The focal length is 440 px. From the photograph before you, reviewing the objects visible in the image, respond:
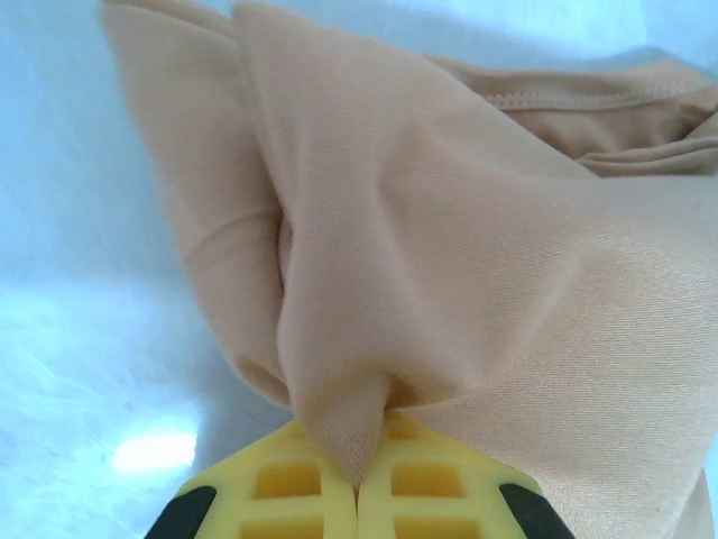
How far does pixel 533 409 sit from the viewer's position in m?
0.133

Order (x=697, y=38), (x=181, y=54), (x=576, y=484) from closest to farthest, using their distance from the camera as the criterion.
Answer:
1. (x=181, y=54)
2. (x=576, y=484)
3. (x=697, y=38)

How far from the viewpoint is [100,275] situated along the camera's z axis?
12.8 centimetres

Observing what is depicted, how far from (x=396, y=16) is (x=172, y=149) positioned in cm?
8.1

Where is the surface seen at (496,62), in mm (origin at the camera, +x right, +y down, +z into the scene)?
(49, -71, 148)

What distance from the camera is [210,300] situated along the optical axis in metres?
0.118

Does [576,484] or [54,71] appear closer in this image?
[54,71]

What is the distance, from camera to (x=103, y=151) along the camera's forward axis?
12.3 centimetres

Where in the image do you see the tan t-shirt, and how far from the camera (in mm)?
(471, 258), 118 mm

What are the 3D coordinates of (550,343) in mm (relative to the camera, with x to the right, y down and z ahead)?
(60, 22, 132)

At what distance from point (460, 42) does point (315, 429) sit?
12.9cm

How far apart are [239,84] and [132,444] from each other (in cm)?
11.5

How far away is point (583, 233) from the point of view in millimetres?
124

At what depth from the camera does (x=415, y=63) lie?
123 millimetres

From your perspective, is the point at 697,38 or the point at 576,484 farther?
the point at 697,38

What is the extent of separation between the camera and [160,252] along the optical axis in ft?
0.432

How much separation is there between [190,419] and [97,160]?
84mm

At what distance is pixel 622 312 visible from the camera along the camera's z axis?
0.443 ft
